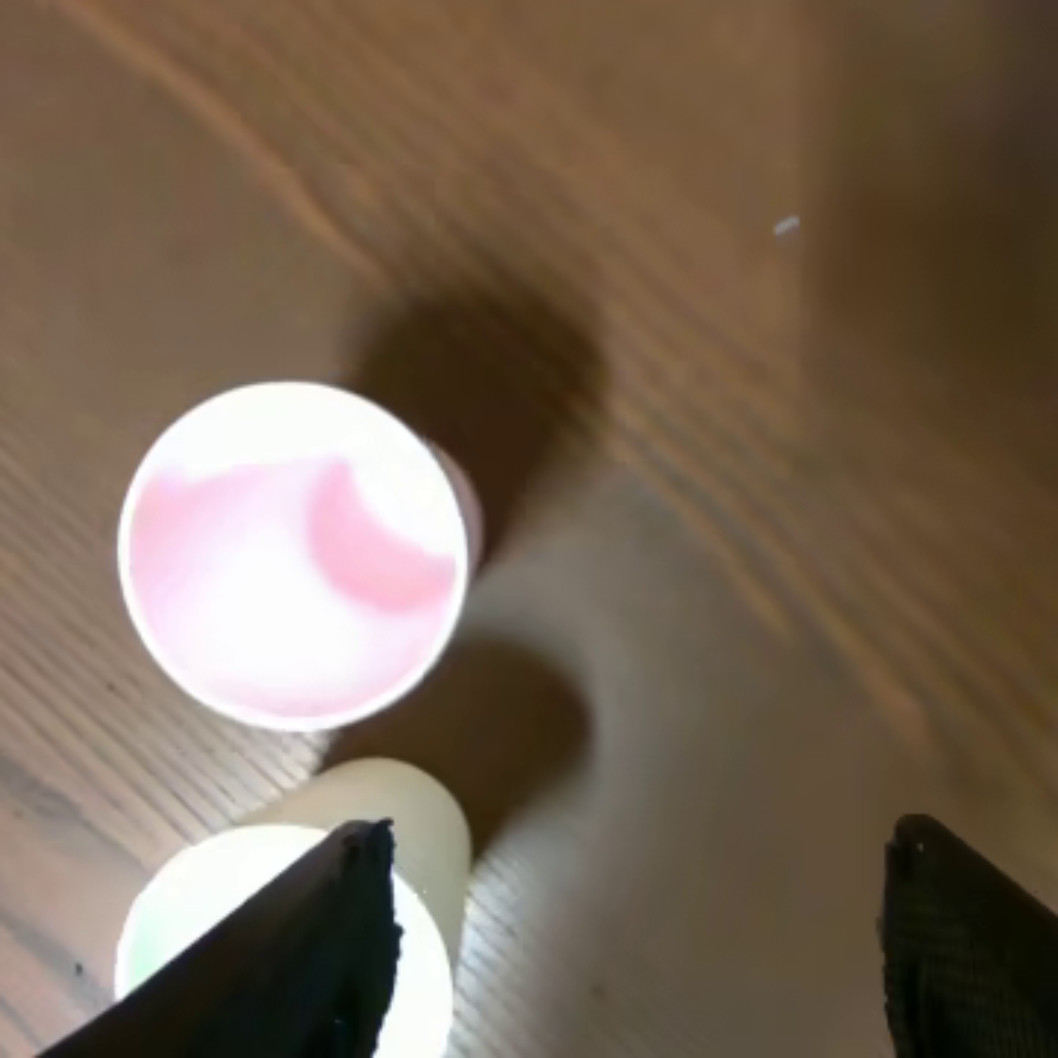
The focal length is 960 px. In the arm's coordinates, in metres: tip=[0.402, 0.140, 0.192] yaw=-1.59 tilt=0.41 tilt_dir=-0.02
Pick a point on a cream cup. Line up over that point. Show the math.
Cream cup: at (183, 906)
Where the gripper would land: (614, 611)
Error right in the picture ≈ -0.102 m
Error up in the picture ≈ -0.062 m
Picture right, in the arm's axes = (cos(yaw), sin(yaw)) = (cos(-1.59), sin(-1.59)) = (-0.019, -1.000)
Picture up, in the arm's axes = (-sin(yaw), cos(yaw)) = (1.000, -0.019)
Move = error right × picture right + error up × picture up = -0.102 × (-0.019, -1.000) + (-0.062) × (1.000, -0.019) = (-0.060, 0.103) m
Goal = tip + move = (0.402, 0.140) + (-0.060, 0.103) = (0.342, 0.243) m
Length of the move = √((-0.060)² + 0.103²) = 0.119 m
Lined up to begin with (within 0.02 m)? 0.119 ≥ 0.02, so no
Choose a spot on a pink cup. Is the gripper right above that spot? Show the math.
Pink cup: at (298, 553)
Where the gripper would land: (614, 611)
Error right in the picture ≈ -0.097 m
Error up in the picture ≈ 0.017 m
Picture right, in the arm's axes = (cos(yaw), sin(yaw)) = (cos(-1.59), sin(-1.59)) = (-0.019, -1.000)
Picture up, in the arm's axes = (-sin(yaw), cos(yaw)) = (1.000, -0.019)
Move = error right × picture right + error up × picture up = -0.097 × (-0.019, -1.000) + 0.017 × (1.000, -0.019) = (0.019, 0.097) m
Goal = tip + move = (0.402, 0.140) + (0.019, 0.097) = (0.421, 0.237) m
Length of the move = √(0.019² + 0.097²) = 0.099 m
Lined up (within 0.02 m)? 0.099 ≥ 0.02, so no
